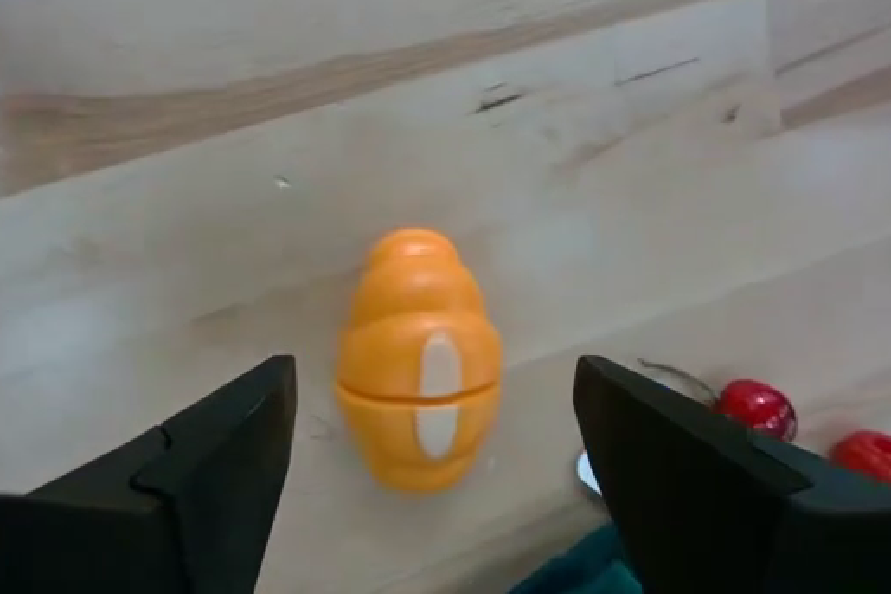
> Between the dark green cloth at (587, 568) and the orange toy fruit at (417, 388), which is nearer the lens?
the orange toy fruit
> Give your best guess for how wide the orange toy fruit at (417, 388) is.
~0.040 m
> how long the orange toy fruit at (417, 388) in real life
~0.066 m
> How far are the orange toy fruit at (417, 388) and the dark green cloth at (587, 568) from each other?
~0.087 m
